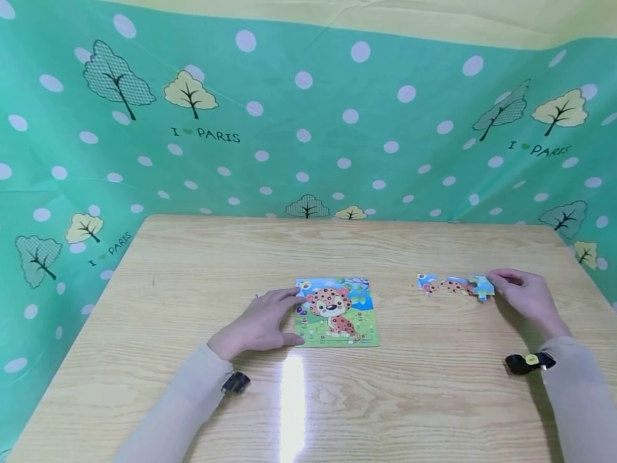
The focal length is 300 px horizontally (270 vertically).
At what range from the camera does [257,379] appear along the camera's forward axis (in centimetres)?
48.2

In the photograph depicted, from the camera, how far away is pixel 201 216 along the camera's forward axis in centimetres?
73.6

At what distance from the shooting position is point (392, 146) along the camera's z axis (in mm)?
528

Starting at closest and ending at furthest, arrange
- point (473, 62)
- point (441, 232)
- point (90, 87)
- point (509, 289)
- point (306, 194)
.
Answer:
point (473, 62) < point (90, 87) < point (509, 289) < point (306, 194) < point (441, 232)

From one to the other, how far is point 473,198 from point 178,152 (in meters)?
0.623

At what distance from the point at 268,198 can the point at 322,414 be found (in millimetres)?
457

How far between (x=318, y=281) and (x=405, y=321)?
18.1cm

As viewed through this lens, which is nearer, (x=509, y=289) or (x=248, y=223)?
(x=509, y=289)

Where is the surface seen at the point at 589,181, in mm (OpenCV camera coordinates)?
(588, -117, 620)

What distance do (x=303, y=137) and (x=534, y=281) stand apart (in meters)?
0.497

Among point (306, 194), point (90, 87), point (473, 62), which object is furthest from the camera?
point (306, 194)

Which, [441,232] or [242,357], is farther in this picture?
[441,232]

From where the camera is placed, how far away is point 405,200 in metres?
0.667

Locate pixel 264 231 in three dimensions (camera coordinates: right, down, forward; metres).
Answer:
(-0.103, -0.001, 0.711)

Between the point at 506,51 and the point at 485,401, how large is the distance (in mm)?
570

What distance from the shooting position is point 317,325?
0.543m

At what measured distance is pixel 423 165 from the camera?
56.9 centimetres

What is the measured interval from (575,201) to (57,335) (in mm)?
1104

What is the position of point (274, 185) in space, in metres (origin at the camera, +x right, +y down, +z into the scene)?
(-0.071, -0.107, 0.629)

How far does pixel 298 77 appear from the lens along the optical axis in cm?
44.7

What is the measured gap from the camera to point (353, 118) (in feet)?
1.613

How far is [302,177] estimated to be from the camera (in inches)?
23.85

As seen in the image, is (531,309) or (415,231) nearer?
(531,309)
